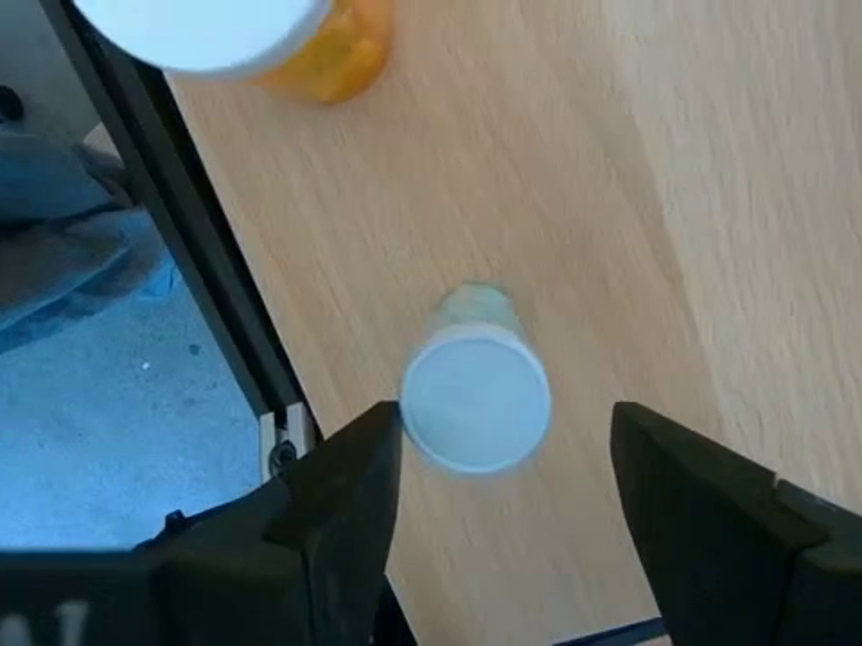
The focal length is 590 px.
In end-effector coordinates, the vertical delta from the gripper's pointing axis to the black rail at column 194, row 214 is 23mm up.
Measured from the fingertips, the capped bottle at column 476, row 399 is 15mm away.
Compared with the jaws, the black rail at column 194, row 214 is off to the left.
Moving straight along its axis, the tool tip reaches the level of the black rail at column 194, row 214 after 89mm.
